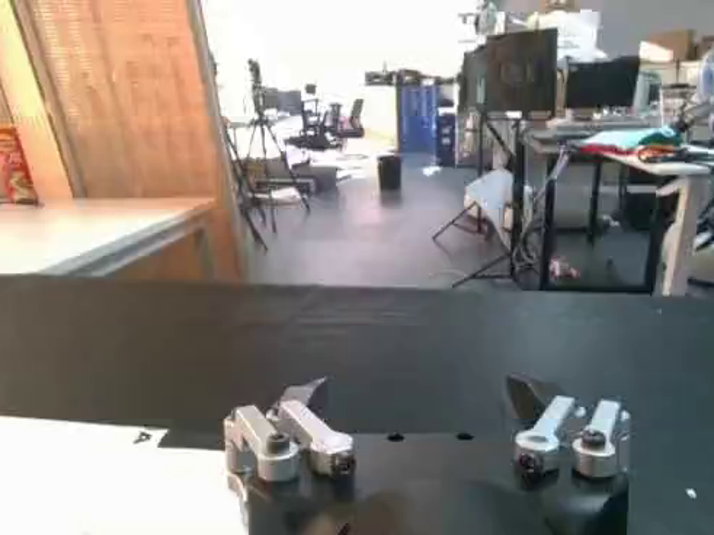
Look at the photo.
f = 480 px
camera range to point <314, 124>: 6244 millimetres.
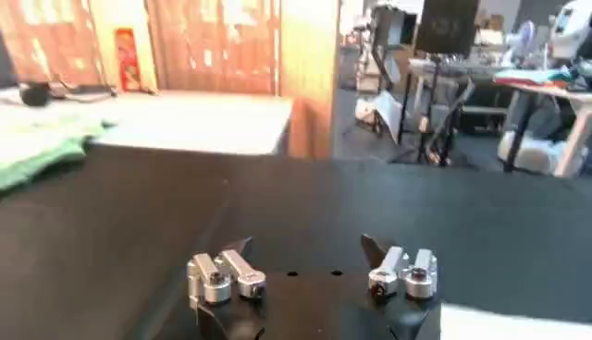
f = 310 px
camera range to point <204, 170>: 489 millimetres.
